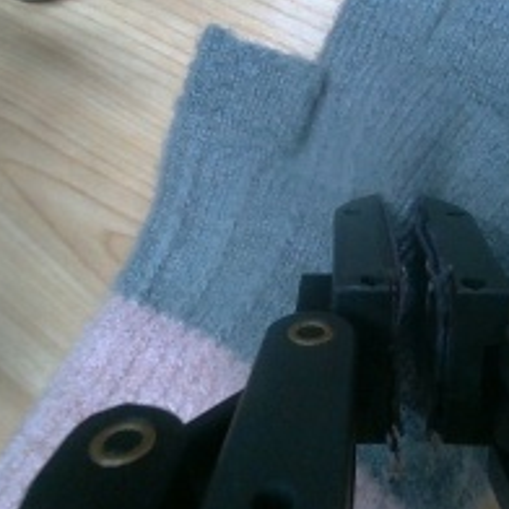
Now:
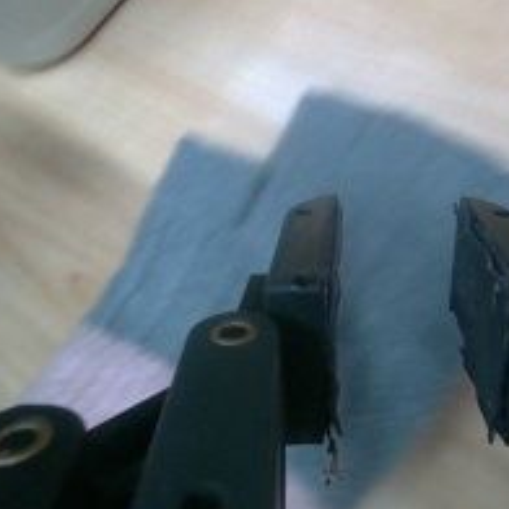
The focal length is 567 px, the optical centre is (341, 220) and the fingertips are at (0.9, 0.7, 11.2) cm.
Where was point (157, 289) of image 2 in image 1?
[200, 246]
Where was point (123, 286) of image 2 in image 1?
[159, 241]
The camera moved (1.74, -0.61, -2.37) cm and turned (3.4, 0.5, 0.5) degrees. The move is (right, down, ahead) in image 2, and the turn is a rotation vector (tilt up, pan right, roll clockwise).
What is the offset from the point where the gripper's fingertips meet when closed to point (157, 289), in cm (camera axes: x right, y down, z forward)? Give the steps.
In image 1: (200, 246)
Lens distortion: small
Without the rotation = (200, 246) rotated by (-3.4, -0.5, -0.5) degrees = (194, 281)
Parallax in x = 194 - 157 = 37 px
Pixels from centre = 194 - 341 = -147 px
Depth = (focal length × move right - pixels from centre × move ahead) / parallax = (567 × 1.74 - (-147) × (-2.37)) / 37 = (986.58 - 348.39) / 37 = 638.19 / 37 = 17.2 cm
Right of the camera = (x - centre x) × depth / focal length = (157 - 341) × 17.2 / 567 = -5.6 cm
Down from the camera = (y - centre y) × depth / focal length = (289 - 220) × 17.2 / 567 = 2.1 cm
Offset = (right, down, depth) - fingertips = (-5.6, 2.1, 17.2) - (0.9, 0.7, 11.2) = (-6.5, 1.4, 6.0) cm
Between the fingers? no
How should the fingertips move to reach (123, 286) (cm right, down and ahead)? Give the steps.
In image 1: (159, 241)
Lens distortion: small
Without the rotation = (159, 241) rotated by (-3.4, -0.5, -0.5) degrees = (153, 277)
Parallax in x = 153 - 123 = 30 px
Pixels from centre = 153 - 341 = -188 px
Depth = (focal length × move right - pixels from centre × move ahead) / parallax = (567 × 1.74 - (-188) × (-2.37)) / 30 = (986.58 - 445.56) / 30 = 541.02 / 30 = 18.0 cm
Right of the camera = (x - centre x) × depth / focal length = (123 - 341) × 18.0 / 567 = -6.9 cm
Down from the camera = (y - centre y) × depth / focal length = (286 - 220) × 18.0 / 567 = 2.1 cm
Offset = (right, down, depth) - fingertips = (-6.9, 2.1, 18.0) - (0.9, 0.7, 11.2) = (-7.8, 1.4, 6.8) cm
Between the fingers? no
